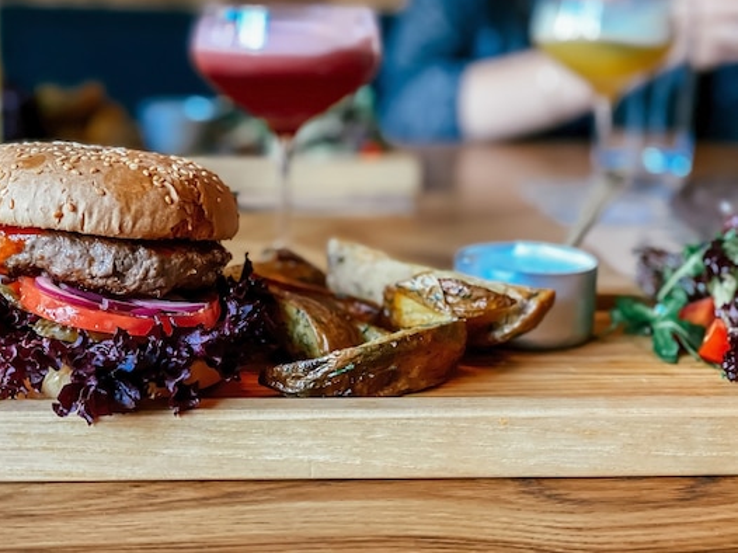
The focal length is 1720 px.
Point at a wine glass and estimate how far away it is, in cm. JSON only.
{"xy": [285, 66], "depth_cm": 91.4}
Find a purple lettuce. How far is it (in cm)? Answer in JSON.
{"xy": [91, 358], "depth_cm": 61.9}
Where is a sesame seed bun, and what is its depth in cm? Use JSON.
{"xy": [90, 192], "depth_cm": 63.1}
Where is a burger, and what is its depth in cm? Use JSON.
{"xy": [94, 280], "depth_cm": 63.9}
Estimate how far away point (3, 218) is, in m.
0.634
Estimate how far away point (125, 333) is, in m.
0.626
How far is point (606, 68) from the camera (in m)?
1.206
